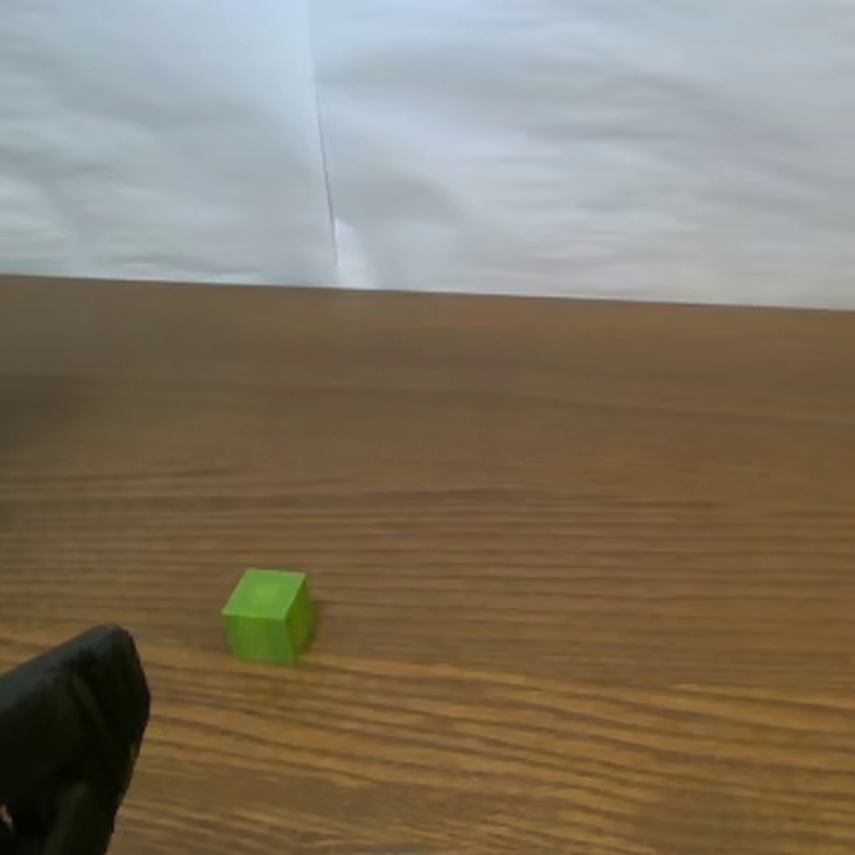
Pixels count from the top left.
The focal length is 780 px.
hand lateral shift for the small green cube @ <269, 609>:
Left 11.2 cm.
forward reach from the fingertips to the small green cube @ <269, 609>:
14.4 cm.
